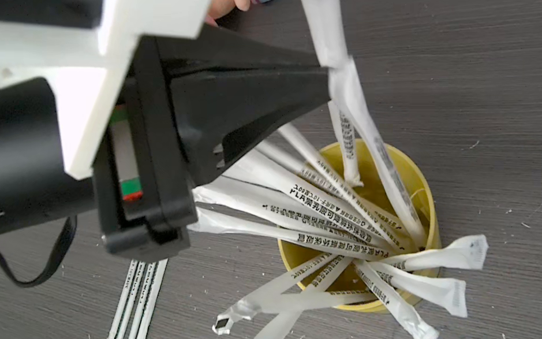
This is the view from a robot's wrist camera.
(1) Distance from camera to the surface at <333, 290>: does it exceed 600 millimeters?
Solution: no
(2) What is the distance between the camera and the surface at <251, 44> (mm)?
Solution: about 149 millimeters
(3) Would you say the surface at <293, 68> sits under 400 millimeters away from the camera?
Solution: yes
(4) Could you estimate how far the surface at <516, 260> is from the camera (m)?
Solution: about 0.347 meters
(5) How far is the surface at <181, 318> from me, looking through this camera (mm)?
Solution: about 496 millimeters
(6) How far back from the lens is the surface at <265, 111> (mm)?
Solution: about 152 millimeters
